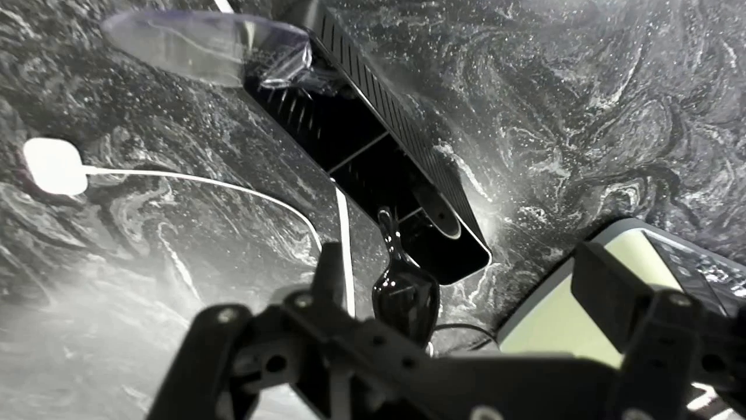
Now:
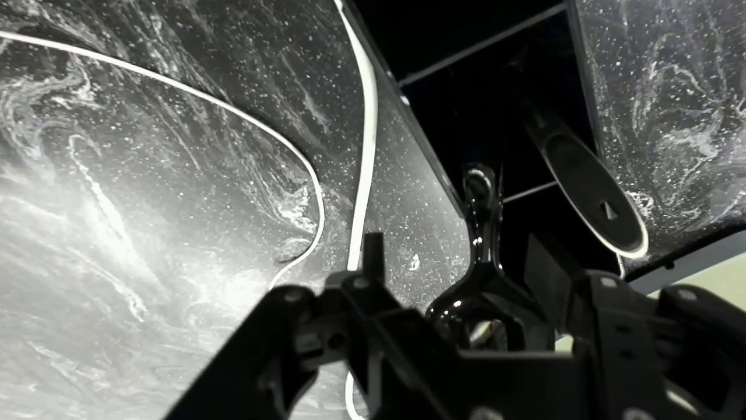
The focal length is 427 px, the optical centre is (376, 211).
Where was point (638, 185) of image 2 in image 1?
[528, 202]
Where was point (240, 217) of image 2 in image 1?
[268, 262]
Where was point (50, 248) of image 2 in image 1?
[143, 304]
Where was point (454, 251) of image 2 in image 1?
hidden
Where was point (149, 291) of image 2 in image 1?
hidden
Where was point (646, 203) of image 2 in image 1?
[539, 213]
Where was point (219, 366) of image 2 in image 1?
on the gripper
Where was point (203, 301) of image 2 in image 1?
hidden
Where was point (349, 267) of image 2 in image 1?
[349, 289]
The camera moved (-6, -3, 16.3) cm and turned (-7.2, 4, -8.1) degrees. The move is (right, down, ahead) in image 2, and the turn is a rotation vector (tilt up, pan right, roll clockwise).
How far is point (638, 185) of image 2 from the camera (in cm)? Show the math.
Match in image 1: (528, 202)
Lens distortion: small
Without the rotation = (528, 202) rotated by (7.2, -4, 8.1) degrees = (500, 168)
Disparity in x = 500 - 638 = -138 px
Pixels from centre = 500 - 376 = 124 px
Depth = (focal length × move right - pixels from centre × move ahead) / disparity = (427 × (-6) - 124 × 16.3) / (-138) = (-2562 - 2021.2) / (-138) = -4583.2 / (-138) = 33.2 cm
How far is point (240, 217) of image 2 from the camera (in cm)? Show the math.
Match in image 1: (268, 262)
Lens distortion: small
Without the rotation = (268, 262) rotated by (7.2, -4, 8.1) degrees = (234, 191)
Disparity in y = 191 - 217 = -26 px
Pixels from centre = 191 - 211 = -20 px
Depth = (focal length × move down - pixels from centre × move ahead) / disparity = (427 × (-3) - (-20) × 16.3) / (-26) = (-1281 - (-326)) / (-26) = -955 / (-26) = 36.7 cm
